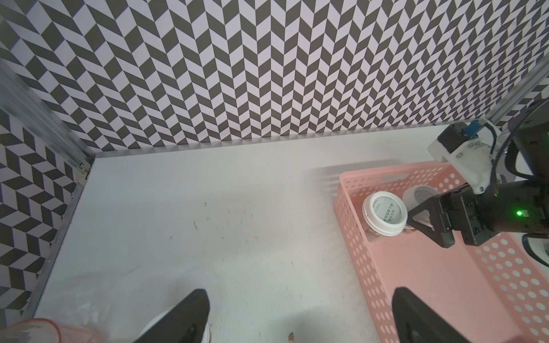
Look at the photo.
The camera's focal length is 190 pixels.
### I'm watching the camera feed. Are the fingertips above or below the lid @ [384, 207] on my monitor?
below

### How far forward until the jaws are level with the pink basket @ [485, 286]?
~0.164 meters

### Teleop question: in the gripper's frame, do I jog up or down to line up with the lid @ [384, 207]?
down

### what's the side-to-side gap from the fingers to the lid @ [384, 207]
right: 0.159 meters

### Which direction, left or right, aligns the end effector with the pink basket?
right

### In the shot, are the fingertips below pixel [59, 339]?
no

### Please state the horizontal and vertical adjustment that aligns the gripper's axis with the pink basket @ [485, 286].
right: 0.350 meters, down: 0.222 meters

